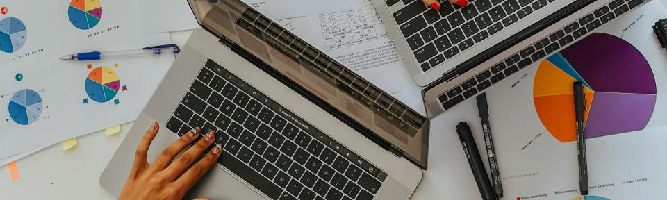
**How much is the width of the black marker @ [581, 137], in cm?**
about 1.0 cm

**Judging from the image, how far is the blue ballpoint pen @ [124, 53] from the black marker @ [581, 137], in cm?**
about 57.4 cm

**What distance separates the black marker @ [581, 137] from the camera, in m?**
about 0.752 m

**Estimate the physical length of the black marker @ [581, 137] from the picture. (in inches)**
about 5.3 in

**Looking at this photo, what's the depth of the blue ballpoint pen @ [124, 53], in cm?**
about 79.6 cm

